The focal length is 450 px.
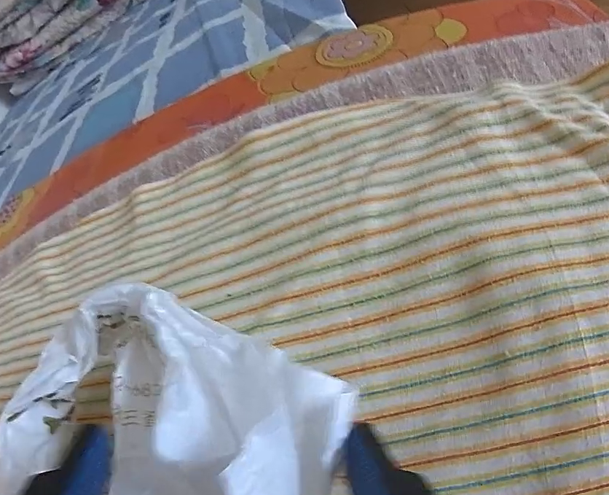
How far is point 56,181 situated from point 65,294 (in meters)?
0.211

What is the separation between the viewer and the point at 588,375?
116mm

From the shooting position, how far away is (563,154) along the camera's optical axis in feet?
0.547

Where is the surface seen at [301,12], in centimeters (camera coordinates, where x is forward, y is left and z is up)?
(42.3, -0.7, 24.4)

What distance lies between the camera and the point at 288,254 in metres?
0.191

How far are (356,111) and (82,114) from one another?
0.511 metres

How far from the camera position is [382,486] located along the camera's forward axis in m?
0.082

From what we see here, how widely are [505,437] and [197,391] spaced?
0.091m

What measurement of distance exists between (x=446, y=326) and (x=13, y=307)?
0.919 ft

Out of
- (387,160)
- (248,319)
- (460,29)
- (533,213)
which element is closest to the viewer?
(533,213)

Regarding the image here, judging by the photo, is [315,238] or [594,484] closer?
[594,484]

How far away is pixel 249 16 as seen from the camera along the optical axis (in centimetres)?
50.1

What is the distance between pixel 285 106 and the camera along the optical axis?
0.258m

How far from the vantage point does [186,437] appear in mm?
97

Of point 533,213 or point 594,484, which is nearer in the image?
point 594,484

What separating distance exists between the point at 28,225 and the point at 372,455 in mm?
403

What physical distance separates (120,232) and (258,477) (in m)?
0.203

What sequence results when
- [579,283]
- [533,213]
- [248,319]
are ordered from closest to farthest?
[579,283]
[533,213]
[248,319]

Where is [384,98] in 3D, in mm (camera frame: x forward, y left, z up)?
(233, -45, 81)

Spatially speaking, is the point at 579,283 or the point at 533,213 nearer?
the point at 579,283

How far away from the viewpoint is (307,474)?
9.7 cm

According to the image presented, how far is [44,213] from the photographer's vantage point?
37.0 centimetres

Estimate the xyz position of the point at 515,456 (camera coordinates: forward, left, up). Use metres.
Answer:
(0.112, -0.065, -0.058)
